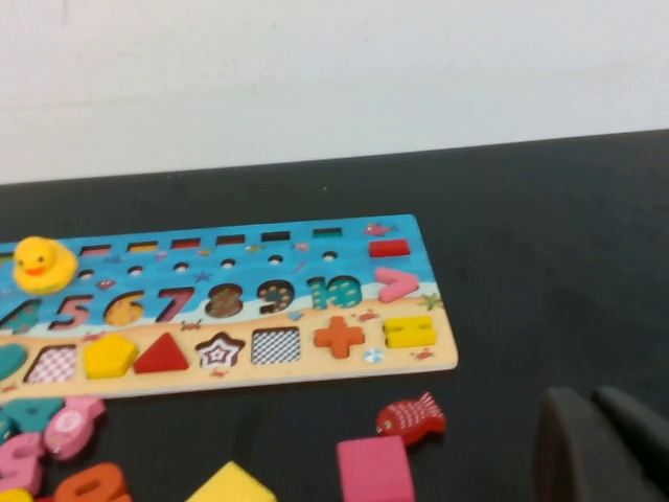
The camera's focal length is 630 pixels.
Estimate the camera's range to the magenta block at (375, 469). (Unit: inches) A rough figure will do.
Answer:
13in
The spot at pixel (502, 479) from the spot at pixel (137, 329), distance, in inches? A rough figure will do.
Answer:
11in
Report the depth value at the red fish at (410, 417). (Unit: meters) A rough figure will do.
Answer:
0.39m
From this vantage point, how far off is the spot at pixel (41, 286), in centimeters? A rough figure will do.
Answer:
50cm
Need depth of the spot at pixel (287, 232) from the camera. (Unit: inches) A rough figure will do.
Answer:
23in
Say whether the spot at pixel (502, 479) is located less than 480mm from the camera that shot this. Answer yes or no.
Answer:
yes
